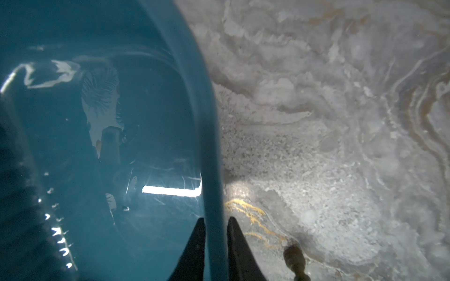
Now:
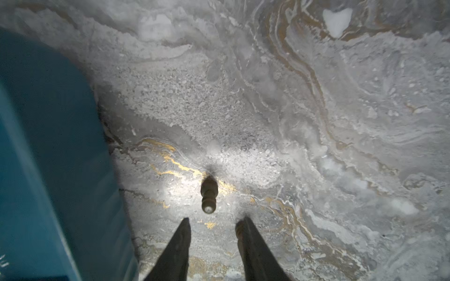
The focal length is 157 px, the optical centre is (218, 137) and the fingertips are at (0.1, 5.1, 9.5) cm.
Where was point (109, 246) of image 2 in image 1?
out of view
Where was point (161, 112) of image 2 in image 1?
[258, 176]
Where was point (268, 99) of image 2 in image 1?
[386, 177]
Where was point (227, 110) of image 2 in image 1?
[334, 183]
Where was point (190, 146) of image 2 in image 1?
[282, 213]
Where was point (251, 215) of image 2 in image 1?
out of view
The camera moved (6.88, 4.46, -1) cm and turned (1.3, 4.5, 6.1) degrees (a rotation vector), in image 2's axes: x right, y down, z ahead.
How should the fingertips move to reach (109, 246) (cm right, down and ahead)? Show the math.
Same point in image 1: out of view, so can't triangulate
Depth ≈ 10.6 cm
Right of the camera ≈ -7.3 cm
Down from the camera ≈ 6.9 cm
Offset = (right, down, depth) - fingertips = (-7.3, 6.9, 10.6) - (0.1, 5.1, 9.5) = (-7.4, 1.8, 1.1) cm
Between the fingers? no
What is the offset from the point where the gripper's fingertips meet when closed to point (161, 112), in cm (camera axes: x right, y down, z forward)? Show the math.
Same point in image 1: (258, 176)
Lens distortion: small
Corrected for the turn = (258, 176) rotated by (-1.3, -4.5, -6.1) degrees = (249, 175)
Parallax in x = 249 - 161 = 88 px
Pixels from centre = 249 - 218 = 31 px
Depth = (focal length × move right - pixels from centre × move ahead) / parallax = (157 × 6.88 - 31 × (-1)) / 88 = (1080.16 - (-31)) / 88 = 1111.16 / 88 = 12.6 cm
Right of the camera = (x - centre x) × depth / focal length = (161 - 218) × 12.6 / 157 = -4.6 cm
Down from the camera = (y - centre y) × depth / focal length = (112 - 137) × 12.6 / 157 = -2.0 cm
Offset = (right, down, depth) - fingertips = (-4.6, -2.0, 12.6) - (0.1, 5.1, 9.5) = (-4.7, -7.1, 3.1) cm
Between the fingers? no
